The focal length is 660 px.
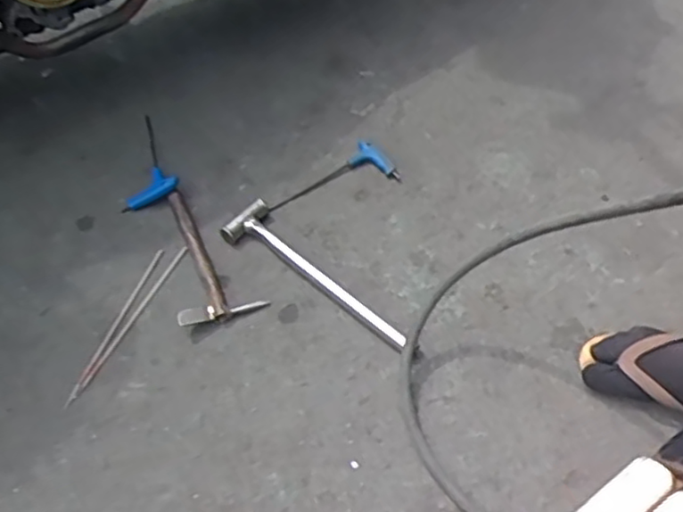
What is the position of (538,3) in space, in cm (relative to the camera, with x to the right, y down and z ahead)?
(36.9, -47.5, 124.2)

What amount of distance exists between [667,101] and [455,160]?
0.383m

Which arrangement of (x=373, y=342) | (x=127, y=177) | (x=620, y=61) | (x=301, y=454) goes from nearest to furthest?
(x=301, y=454), (x=373, y=342), (x=127, y=177), (x=620, y=61)

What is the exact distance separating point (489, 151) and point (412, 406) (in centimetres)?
44.2

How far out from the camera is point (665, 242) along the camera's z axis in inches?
35.84

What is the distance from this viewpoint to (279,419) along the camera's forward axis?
775mm

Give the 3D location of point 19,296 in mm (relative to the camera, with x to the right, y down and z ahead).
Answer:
(-417, 52, 856)

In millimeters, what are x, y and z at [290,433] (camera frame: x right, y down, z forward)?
(-59, 205, 767)

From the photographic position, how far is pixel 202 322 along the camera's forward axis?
831 millimetres

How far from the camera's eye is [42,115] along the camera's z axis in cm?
102.2

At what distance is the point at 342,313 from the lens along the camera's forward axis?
856 mm

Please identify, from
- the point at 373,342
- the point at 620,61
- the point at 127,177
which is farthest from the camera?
the point at 620,61

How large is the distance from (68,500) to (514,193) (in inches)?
27.73

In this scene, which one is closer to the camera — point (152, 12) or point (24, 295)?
point (24, 295)

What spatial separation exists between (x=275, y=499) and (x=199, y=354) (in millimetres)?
201

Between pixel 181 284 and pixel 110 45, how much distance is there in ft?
1.475

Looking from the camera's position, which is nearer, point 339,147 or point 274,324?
point 274,324

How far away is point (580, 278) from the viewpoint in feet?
2.919

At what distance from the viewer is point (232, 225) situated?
915mm

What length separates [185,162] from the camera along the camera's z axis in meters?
0.985

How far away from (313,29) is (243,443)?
0.771m

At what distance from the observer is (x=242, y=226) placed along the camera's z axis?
0.918 m

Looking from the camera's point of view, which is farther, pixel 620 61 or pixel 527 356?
pixel 620 61
